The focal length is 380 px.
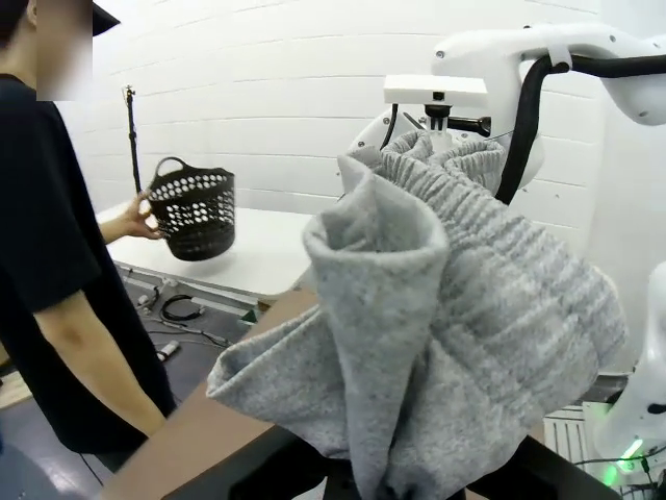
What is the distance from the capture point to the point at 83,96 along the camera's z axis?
217.2 cm

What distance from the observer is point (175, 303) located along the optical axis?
7.839 feet

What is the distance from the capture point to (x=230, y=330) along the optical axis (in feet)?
7.17

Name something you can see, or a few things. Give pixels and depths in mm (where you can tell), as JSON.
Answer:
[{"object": "black perforated basket", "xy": [193, 208], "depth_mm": 875}, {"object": "pants", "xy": [447, 314]}]

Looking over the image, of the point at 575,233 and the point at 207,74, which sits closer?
the point at 575,233

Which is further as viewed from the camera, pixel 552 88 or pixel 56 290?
pixel 552 88

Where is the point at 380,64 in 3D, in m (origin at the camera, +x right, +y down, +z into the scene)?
(0.219, -0.857, 1.536)

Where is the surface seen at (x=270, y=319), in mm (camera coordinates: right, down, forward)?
(-133, 140, 796)

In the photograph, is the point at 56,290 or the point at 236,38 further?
the point at 236,38

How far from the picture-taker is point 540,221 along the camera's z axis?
156.3 centimetres

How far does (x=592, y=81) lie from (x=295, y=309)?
5.133 feet

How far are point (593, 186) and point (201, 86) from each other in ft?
6.77

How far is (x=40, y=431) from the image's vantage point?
4.346 feet

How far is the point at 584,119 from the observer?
1.32 meters

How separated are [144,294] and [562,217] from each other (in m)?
2.64

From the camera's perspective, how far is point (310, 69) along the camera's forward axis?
163.9 cm

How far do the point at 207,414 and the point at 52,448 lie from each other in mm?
1498

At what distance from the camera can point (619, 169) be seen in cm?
131.3
